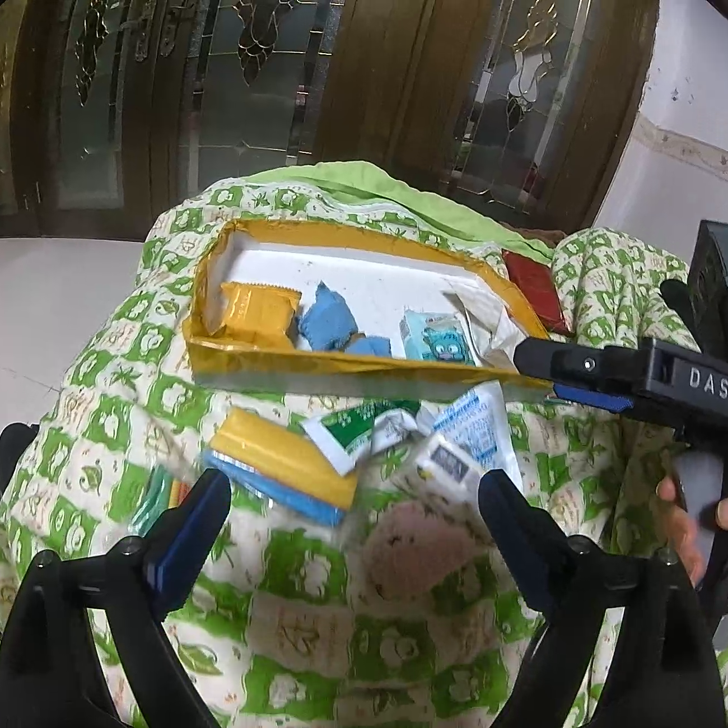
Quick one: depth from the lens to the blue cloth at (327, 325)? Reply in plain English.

It's 23.5 cm away.

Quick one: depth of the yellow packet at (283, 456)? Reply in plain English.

It's 17.5 cm away.

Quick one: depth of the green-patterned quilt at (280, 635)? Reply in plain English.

It's 12.6 cm away.

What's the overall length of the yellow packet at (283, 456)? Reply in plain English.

I'd guess 8.0 cm.

